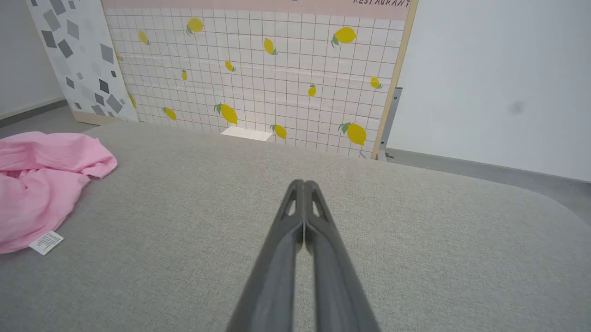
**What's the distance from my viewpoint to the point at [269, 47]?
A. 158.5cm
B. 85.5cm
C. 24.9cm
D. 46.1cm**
B. 85.5cm

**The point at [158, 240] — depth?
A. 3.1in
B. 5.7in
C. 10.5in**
C. 10.5in

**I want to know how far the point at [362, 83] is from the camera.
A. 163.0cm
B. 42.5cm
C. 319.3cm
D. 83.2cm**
D. 83.2cm

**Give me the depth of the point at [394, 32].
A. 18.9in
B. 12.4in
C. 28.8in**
C. 28.8in

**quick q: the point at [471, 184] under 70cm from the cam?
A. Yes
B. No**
A. Yes

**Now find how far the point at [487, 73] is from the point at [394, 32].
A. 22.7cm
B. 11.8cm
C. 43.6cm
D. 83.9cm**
C. 43.6cm

